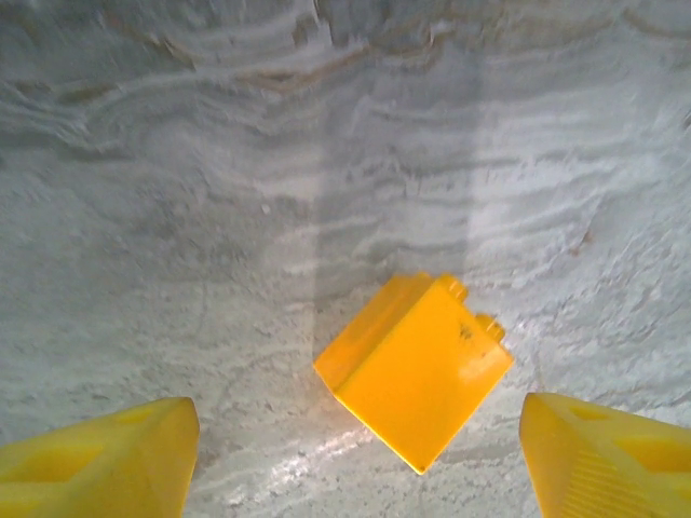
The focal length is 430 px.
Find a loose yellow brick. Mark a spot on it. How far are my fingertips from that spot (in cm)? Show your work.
Where the fingertips would meet: pixel (356, 419), depth ≈ 9.3 cm
Loose yellow brick: pixel (416, 367), depth ≈ 10.4 cm
Forward = object depth - fingertip depth = 10.4 - 9.3 = 1.1 cm
Right of the fingertips ≈ 1.5 cm
Down from the fingertips ≈ -0.9 cm
Distance = √(forward² + right² + down²) = √(1.1² + 1.5² + (-0.9)²) = 2.1 cm
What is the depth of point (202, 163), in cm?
12.2
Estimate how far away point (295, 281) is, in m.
0.128
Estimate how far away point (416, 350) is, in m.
0.104
